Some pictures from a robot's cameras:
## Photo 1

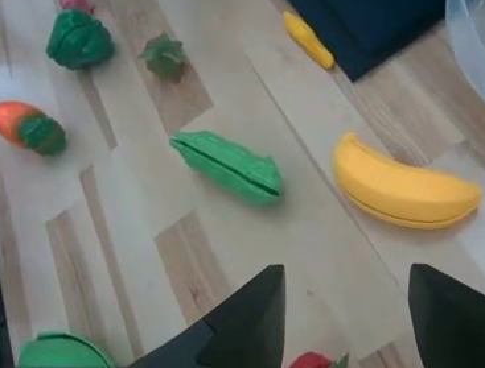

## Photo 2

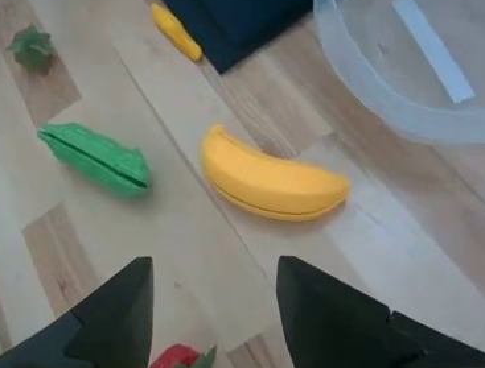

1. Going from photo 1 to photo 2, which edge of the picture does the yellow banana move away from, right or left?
right
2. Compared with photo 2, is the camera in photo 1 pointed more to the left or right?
left
